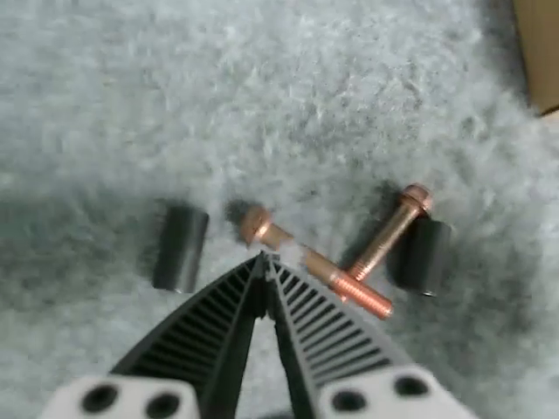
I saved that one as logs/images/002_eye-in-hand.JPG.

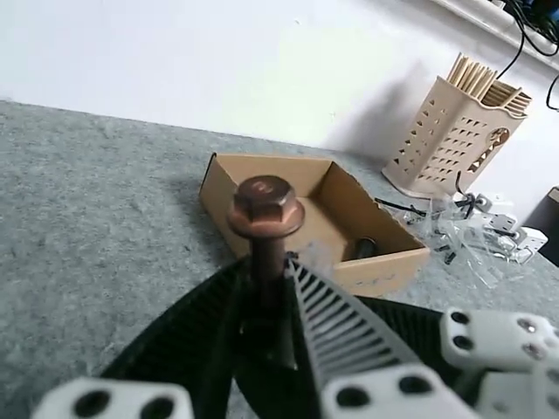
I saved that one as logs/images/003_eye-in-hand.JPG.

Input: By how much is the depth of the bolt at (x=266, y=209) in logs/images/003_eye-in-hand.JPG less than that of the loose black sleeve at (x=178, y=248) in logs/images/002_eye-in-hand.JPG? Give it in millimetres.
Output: 54 mm
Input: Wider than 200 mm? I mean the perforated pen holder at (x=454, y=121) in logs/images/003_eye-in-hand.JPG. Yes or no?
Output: no
